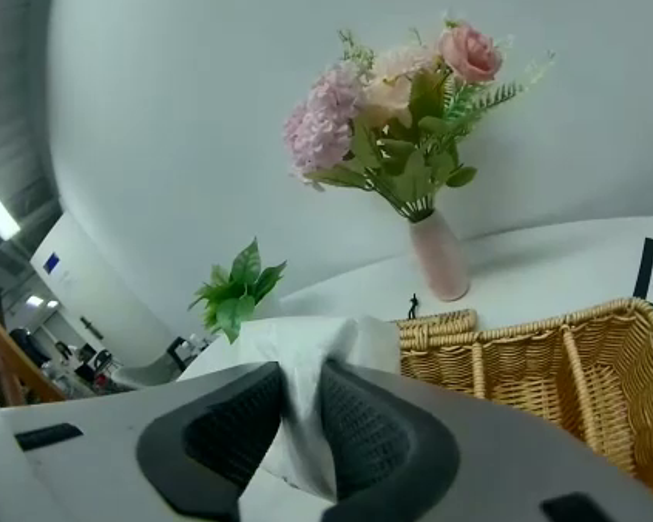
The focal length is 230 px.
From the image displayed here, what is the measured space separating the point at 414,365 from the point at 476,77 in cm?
24.5

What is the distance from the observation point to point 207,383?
2.99 inches

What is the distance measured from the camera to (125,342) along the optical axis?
206.0 centimetres

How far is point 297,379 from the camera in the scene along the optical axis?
4.09 inches

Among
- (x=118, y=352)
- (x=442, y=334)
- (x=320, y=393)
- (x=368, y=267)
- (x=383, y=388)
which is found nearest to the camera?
(x=383, y=388)

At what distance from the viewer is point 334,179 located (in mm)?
234

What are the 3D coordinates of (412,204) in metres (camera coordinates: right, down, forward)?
(0.101, -0.064, 0.260)

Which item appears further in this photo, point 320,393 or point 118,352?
point 118,352

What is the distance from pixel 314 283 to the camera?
59.5 cm

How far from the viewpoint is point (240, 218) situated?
0.556 metres

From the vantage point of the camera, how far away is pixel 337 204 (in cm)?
44.0

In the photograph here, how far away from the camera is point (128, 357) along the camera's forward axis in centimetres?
211.6

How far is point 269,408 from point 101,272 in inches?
111.99

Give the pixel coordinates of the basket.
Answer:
(593,374)

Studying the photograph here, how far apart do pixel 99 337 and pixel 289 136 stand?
3.272m

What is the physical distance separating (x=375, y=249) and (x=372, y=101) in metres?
0.339

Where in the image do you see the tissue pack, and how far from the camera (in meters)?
[320,346], 0.107 meters

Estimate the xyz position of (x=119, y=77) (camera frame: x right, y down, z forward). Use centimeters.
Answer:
(-56.2, -50.6, 38.6)

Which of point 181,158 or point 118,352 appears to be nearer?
point 181,158
